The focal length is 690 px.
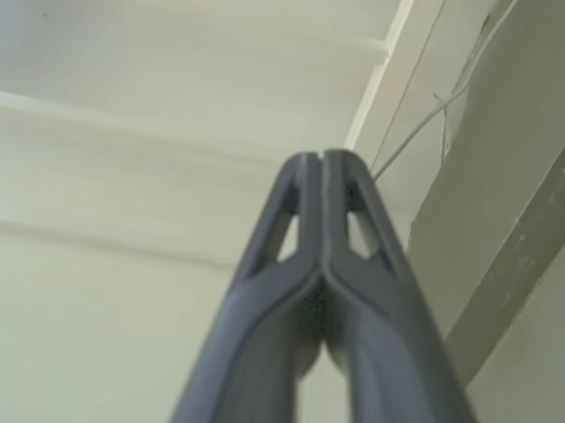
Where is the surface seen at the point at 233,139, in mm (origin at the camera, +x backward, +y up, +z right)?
(-1085, 116, -77)

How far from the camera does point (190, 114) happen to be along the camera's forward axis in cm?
107.5

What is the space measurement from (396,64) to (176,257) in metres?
0.460

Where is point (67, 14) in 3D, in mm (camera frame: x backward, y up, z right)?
(-1026, 304, -333)

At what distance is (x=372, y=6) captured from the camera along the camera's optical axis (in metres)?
1.027

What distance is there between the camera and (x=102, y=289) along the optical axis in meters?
1.036

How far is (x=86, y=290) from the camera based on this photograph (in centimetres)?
103.2

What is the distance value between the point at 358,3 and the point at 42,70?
0.502 meters

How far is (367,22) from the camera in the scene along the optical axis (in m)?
1.041

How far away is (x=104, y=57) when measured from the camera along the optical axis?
3.432 feet

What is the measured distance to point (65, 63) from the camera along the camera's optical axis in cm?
103.8

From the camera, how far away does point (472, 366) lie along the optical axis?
0.974m

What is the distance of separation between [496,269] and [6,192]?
2.303 ft

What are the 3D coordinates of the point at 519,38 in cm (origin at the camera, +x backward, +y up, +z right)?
(-87.0, 22.9, 31.6)

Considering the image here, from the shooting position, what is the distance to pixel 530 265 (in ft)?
2.791
